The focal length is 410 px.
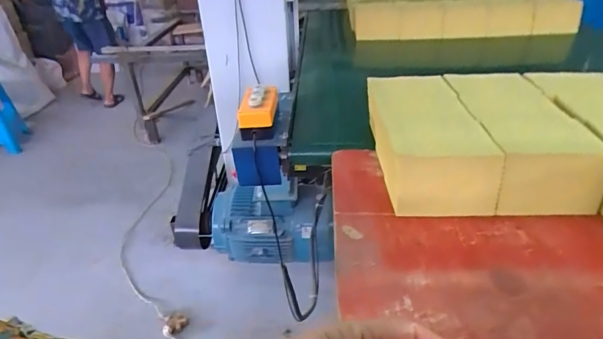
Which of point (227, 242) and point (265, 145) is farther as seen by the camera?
point (227, 242)

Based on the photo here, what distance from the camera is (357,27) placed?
1.779 meters

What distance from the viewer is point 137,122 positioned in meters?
2.414

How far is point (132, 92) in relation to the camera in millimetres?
2494

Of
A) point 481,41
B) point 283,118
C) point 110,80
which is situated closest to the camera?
point 283,118

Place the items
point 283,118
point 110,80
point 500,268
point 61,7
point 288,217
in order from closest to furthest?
1. point 500,268
2. point 283,118
3. point 288,217
4. point 61,7
5. point 110,80

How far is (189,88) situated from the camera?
9.285 ft

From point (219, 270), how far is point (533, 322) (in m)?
1.407

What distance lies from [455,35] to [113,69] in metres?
1.838

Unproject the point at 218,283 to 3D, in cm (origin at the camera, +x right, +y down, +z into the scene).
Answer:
(-35.6, 48.7, 172.0)

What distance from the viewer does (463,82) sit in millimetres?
905

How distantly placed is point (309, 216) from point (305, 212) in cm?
1.9

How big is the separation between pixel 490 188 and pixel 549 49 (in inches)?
50.22

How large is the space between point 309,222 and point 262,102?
2.013 feet

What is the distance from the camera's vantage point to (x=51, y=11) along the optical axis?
2377 millimetres

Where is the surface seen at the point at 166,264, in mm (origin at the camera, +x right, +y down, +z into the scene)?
(-602, 422, 1780)

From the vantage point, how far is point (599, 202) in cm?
67.1

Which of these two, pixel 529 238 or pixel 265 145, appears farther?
pixel 265 145

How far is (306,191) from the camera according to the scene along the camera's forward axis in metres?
1.434

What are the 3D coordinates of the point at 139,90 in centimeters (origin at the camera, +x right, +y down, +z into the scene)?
(-98.9, -48.1, 245.8)

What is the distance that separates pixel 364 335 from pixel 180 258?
1648mm

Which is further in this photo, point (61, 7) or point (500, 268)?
point (61, 7)

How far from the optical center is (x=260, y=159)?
88.0 centimetres
